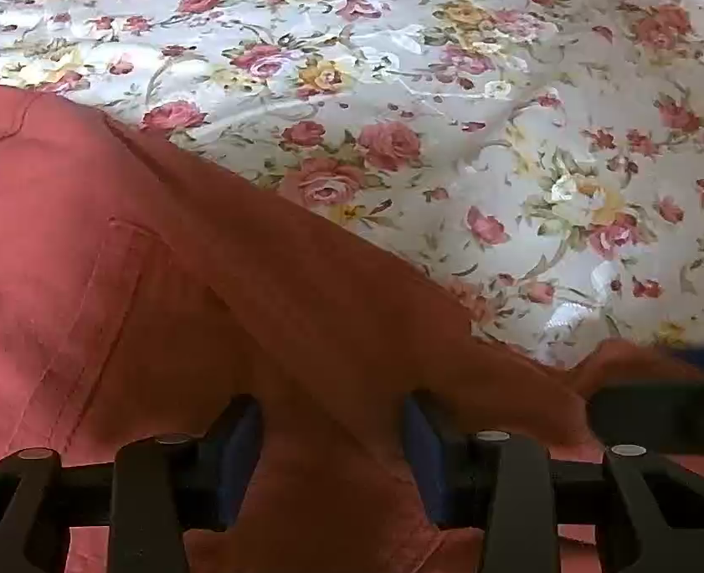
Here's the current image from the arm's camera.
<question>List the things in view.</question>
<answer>Reddish fabric, floral cloth, dark gripper fingers, dark object at right edge</answer>
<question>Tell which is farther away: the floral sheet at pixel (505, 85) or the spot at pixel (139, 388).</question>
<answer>The floral sheet at pixel (505, 85) is further away.</answer>
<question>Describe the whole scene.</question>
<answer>A reddish fabric item with visible stitching and folds covers much of the lower part of the view. It lies on a shiny white cloth printed with pink and yellow flowers. Dark gripper fingers reach in from the bottom, and a blurry dark object shows at the right edge.</answer>
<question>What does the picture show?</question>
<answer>A dark two-fingered gripper is held over a reddish piece of fabric lying on a white floral cloth.</answer>
